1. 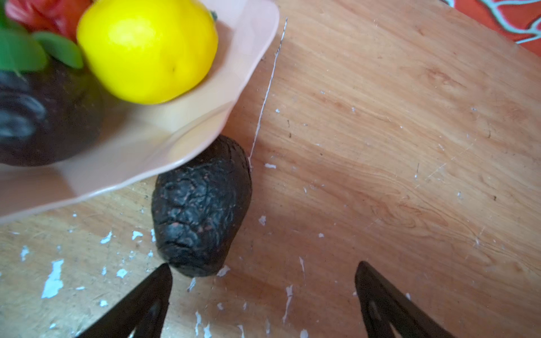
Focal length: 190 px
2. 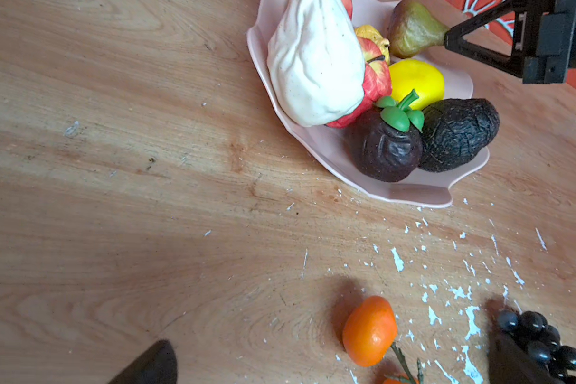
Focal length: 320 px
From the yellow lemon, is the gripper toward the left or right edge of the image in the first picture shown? Right
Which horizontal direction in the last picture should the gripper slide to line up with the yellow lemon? Right
